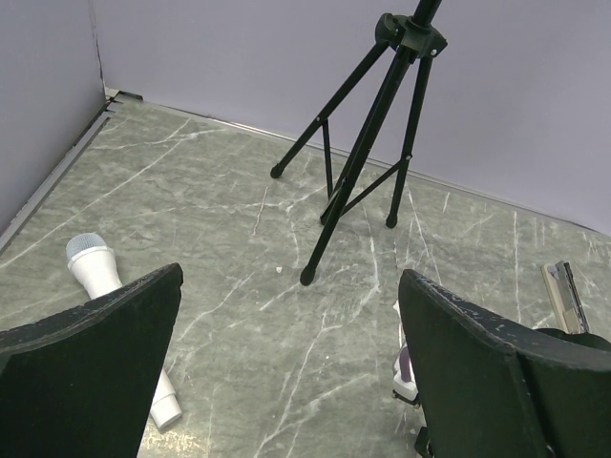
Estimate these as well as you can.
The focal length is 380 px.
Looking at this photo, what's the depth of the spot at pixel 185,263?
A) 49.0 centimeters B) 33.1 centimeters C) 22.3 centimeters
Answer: A
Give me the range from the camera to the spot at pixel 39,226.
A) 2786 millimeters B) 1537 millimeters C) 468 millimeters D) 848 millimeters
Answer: C
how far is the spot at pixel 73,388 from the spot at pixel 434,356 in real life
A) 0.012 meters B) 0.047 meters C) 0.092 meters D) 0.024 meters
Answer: C
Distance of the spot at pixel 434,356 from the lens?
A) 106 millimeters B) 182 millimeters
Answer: A
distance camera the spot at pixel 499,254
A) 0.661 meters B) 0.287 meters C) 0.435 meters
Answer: A
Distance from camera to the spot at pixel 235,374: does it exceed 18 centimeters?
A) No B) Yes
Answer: B
